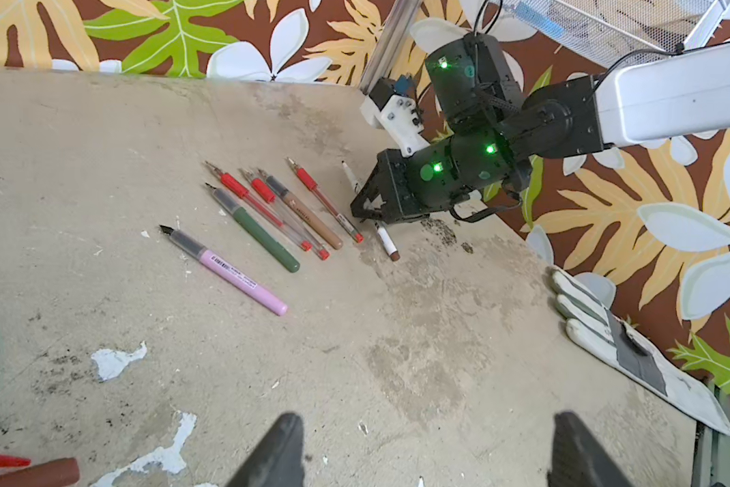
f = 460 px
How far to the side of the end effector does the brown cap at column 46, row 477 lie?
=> Approximately 18.6cm left.
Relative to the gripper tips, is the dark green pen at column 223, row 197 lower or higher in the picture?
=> In the picture, the dark green pen at column 223, row 197 appears higher than the gripper tips.
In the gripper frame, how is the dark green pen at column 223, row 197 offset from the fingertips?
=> Shift 19.5cm left, 12.4cm down and 32.3cm forward.
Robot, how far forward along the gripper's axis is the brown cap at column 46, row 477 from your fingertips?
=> About 7.6cm.
